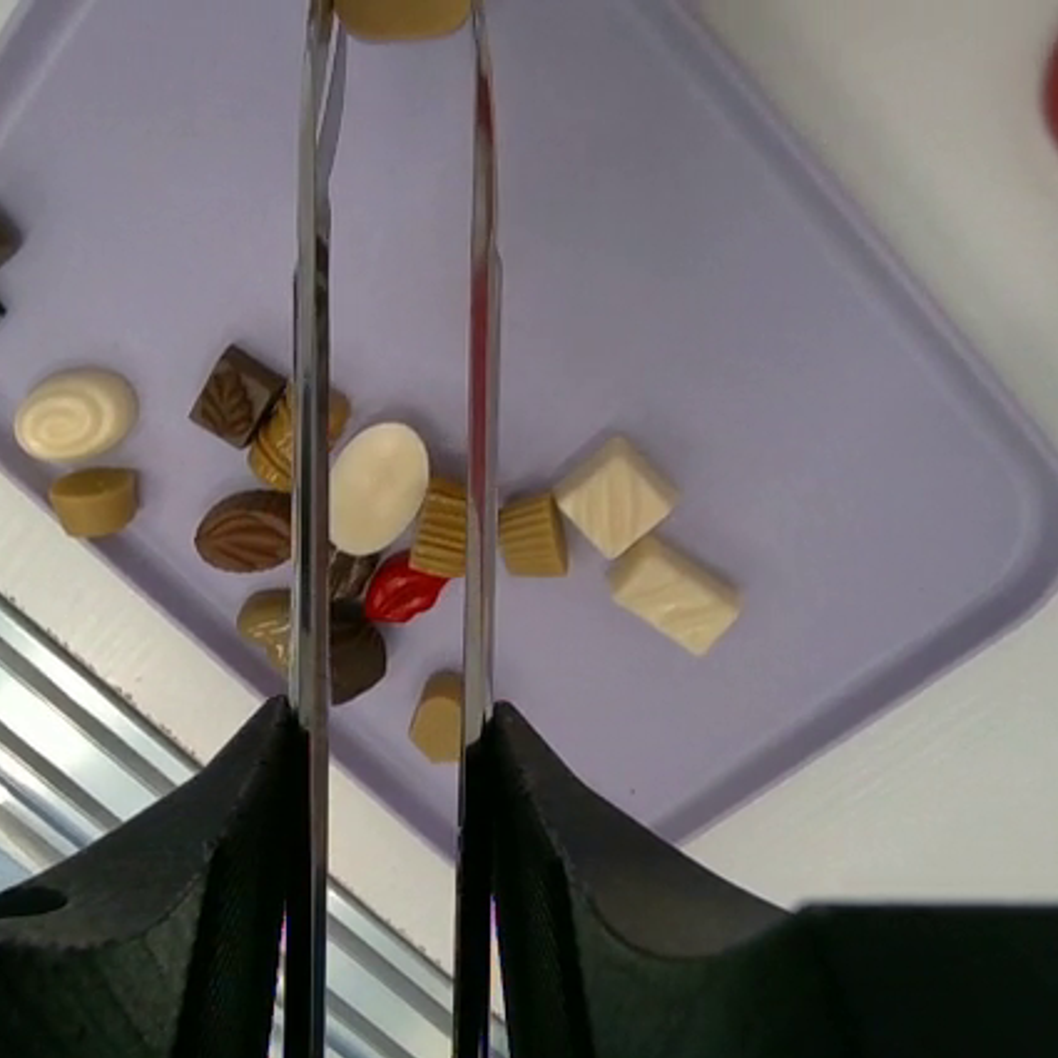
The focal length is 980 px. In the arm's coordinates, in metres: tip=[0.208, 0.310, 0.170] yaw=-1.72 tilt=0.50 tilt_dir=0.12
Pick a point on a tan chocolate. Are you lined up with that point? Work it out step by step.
Tan chocolate: at (93, 499)
Going straight down, the gripper lands at: (473, 465)
Offset right in the picture ≈ -0.111 m
Offset up in the picture ≈ -0.011 m
Picture right, in the arm's axes = (cos(yaw), sin(yaw)) = (cos(-1.72), sin(-1.72)) = (-0.149, -0.989)
Picture up, in the arm's axes = (-sin(yaw), cos(yaw)) = (0.989, -0.149)
Move = offset right × picture right + offset up × picture up = -0.111 × (-0.149, -0.989) + (-0.011) × (0.989, -0.149) = (0.006, 0.111) m
New position = tip + move = (0.208, 0.310) + (0.006, 0.111) = (0.214, 0.421) m
Distance to move = √(0.006² + 0.111²) = 0.111 m
Lined up (within 0.02 m)? 0.111 ≥ 0.02, so no
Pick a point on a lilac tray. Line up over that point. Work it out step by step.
Lilac tray: at (708, 309)
Going straight down, the gripper lands at: (473, 465)
Offset right in the picture ≈ 0.062 m
Offset up in the picture ≈ 0.045 m
Picture right, in the arm's axes = (cos(yaw), sin(yaw)) = (cos(-1.72), sin(-1.72)) = (-0.149, -0.989)
Picture up, in the arm's axes = (-sin(yaw), cos(yaw)) = (0.989, -0.149)
Move = offset right × picture right + offset up × picture up = 0.062 × (-0.149, -0.989) + 0.045 × (0.989, -0.149) = (0.035, -0.068) m
New position = tip + move = (0.208, 0.310) + (0.035, -0.068) = (0.243, 0.242) m
Distance to move = √(0.035² + (-0.068)²) = 0.076 m
Already lined up (within 0.02 m)? 0.076 ≥ 0.02, so no
